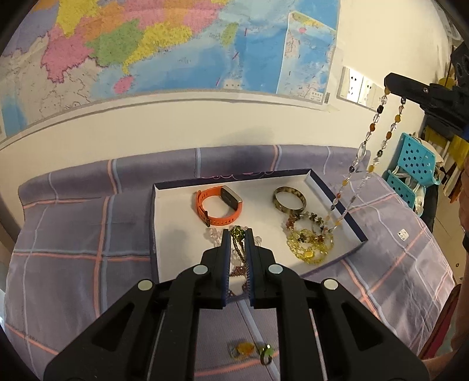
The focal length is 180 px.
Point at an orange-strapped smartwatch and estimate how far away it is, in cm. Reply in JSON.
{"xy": [228, 196], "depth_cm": 27.2}
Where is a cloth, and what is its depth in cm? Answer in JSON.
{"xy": [95, 207], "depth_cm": 23.1}
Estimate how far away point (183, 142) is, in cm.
31.8
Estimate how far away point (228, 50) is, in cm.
23.2
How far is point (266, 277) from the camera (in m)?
0.07
